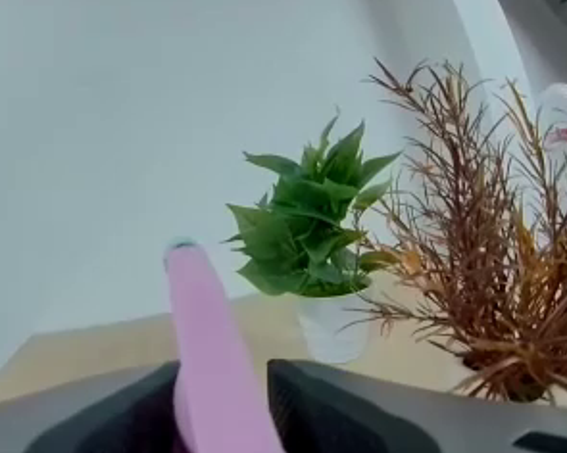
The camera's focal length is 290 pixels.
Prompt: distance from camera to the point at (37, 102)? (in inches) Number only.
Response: 19.3

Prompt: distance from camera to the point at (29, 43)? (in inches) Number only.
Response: 18.4

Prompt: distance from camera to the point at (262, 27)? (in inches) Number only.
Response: 30.3

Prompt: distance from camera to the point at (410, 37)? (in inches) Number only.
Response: 40.5

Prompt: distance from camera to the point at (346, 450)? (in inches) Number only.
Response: 2.8

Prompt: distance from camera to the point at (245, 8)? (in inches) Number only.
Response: 29.2

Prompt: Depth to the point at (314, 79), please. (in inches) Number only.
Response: 33.4

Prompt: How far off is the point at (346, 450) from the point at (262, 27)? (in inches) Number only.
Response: 37.9

